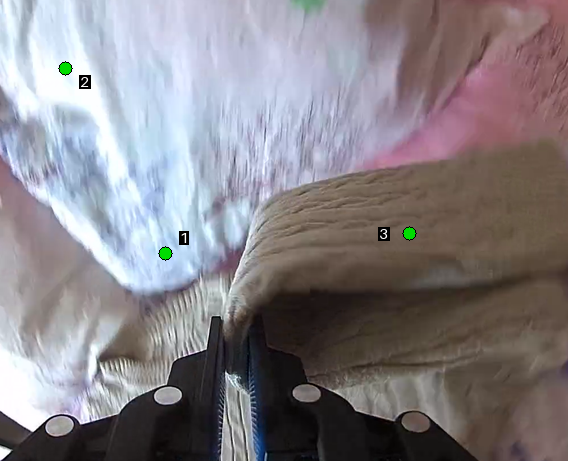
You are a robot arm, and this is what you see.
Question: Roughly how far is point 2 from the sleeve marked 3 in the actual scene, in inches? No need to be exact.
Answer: 10

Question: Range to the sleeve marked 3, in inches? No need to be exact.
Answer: 5

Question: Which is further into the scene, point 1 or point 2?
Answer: point 1

